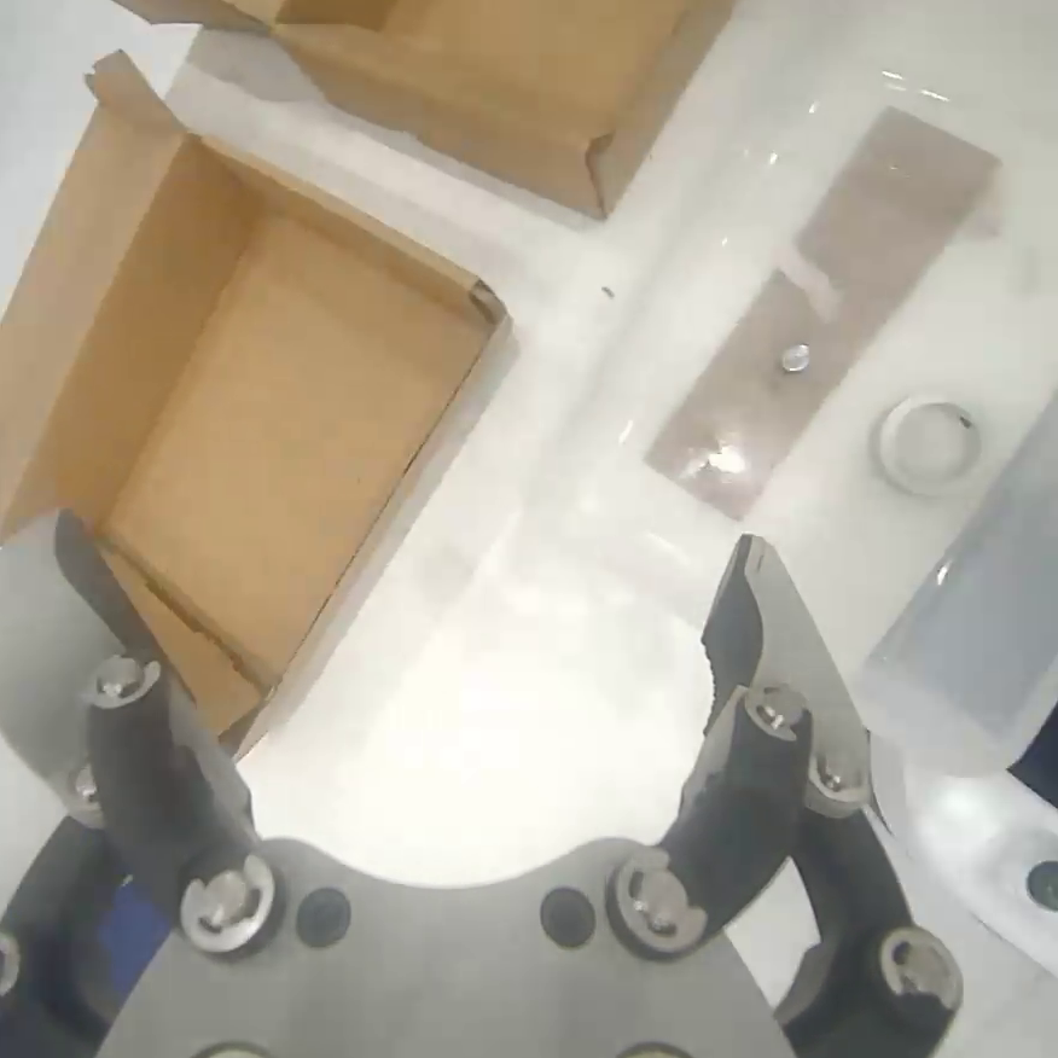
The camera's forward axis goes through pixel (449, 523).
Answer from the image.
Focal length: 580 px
What is the position of the brown cardboard strip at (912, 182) in centimeters, measured from the camera along the axes x right, y down, z forward?

(22.6, -16.5, 27.2)

